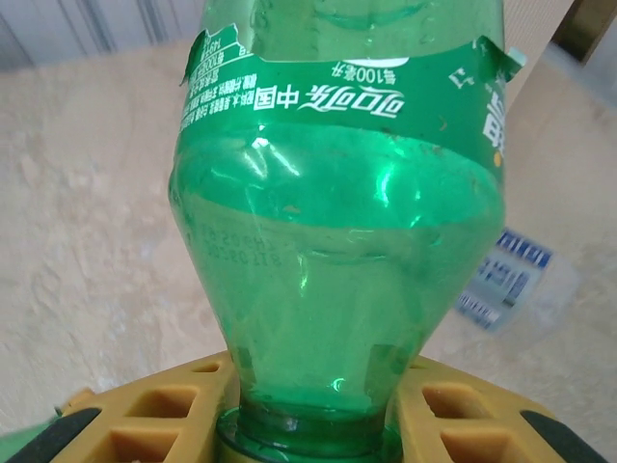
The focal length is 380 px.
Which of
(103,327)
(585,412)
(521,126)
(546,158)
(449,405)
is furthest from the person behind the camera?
(521,126)

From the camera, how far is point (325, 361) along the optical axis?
0.055 metres

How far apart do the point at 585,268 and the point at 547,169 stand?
0.354ft

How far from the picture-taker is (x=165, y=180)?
14.04 inches

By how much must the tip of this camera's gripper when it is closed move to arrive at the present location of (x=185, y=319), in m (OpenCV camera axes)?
(-0.088, 0.032, 0.181)

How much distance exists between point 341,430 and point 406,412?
0.040ft

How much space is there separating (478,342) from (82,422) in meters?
0.257

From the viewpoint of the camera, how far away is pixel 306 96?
5.1 centimetres

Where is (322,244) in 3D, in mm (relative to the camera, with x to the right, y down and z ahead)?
(2, 2, 51)

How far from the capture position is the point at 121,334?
26.9 cm

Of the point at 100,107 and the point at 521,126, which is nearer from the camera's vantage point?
the point at 521,126

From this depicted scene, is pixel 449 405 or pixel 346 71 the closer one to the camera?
pixel 346 71

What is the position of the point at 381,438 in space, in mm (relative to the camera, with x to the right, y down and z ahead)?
(13, 36, 66)

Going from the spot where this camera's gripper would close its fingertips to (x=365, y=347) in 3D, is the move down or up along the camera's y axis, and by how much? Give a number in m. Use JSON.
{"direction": "up", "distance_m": 0.017}

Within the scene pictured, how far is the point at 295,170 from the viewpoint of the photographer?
0.050 m

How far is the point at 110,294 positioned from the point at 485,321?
0.890 feet

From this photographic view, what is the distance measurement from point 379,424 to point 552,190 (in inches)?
13.94

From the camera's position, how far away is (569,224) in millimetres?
318

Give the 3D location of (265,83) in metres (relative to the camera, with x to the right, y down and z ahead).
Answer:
(-0.006, -0.020, 0.053)

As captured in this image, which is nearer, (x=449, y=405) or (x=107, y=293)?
(x=449, y=405)

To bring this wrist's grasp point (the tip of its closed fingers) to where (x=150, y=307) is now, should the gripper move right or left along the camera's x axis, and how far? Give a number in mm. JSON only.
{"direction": "left", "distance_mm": 116}

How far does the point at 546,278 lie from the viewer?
8.77 inches

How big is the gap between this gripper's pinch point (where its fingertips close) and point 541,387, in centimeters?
22.2

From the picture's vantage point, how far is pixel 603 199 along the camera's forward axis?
33.3 cm

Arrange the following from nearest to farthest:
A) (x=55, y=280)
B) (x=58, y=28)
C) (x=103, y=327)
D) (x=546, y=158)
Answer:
(x=103, y=327) → (x=55, y=280) → (x=546, y=158) → (x=58, y=28)

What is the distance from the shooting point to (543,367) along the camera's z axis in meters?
0.249

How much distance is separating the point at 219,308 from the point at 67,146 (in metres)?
0.415
